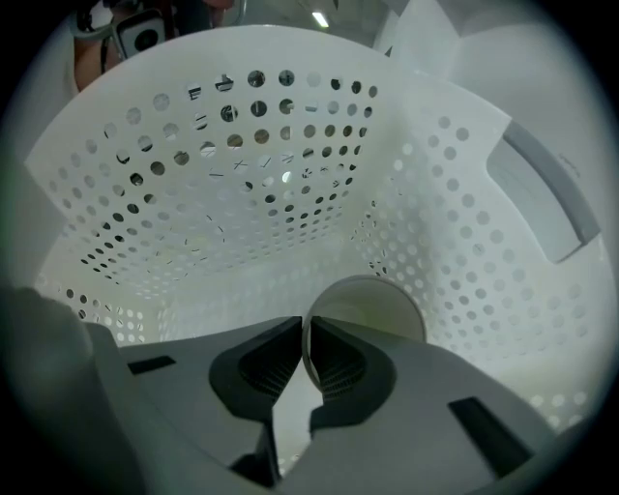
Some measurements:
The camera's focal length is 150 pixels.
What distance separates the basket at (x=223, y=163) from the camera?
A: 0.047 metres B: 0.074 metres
B: 0.074 metres
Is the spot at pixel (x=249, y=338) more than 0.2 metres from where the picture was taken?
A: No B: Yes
A: No
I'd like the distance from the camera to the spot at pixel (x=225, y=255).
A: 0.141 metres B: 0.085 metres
A: 0.141 metres
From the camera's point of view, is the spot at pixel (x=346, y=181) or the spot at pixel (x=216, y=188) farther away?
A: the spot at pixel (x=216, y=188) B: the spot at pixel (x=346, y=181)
B: the spot at pixel (x=346, y=181)
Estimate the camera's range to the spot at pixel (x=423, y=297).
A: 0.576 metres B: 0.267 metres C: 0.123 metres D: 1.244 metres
C: 0.123 metres
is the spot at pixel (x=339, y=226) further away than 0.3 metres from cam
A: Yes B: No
B: No
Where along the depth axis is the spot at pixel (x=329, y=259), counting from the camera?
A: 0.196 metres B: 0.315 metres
A: 0.196 metres
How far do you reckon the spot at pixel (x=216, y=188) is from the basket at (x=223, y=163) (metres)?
0.018 metres
